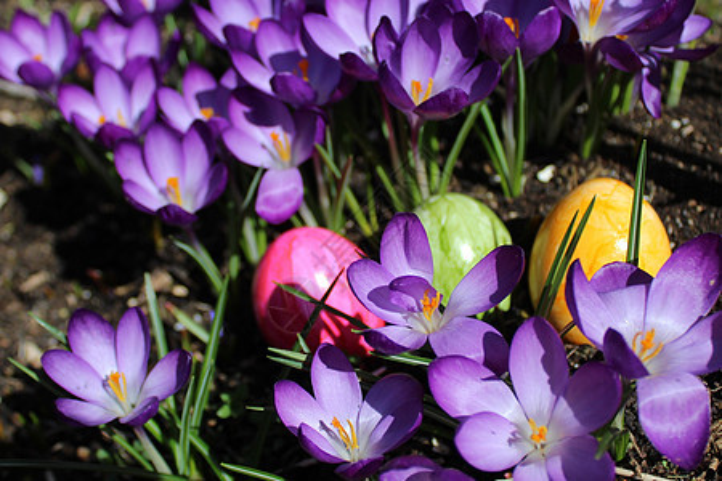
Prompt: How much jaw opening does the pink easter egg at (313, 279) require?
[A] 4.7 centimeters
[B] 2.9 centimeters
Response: A

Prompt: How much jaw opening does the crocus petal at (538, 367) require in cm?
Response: 1.6 centimeters

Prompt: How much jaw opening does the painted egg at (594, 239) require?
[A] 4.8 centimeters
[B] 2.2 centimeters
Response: A

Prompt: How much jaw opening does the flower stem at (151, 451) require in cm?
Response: 0.4 centimeters

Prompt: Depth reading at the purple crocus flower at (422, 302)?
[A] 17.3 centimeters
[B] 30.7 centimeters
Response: B

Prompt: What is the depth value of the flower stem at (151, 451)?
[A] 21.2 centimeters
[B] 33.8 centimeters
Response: B

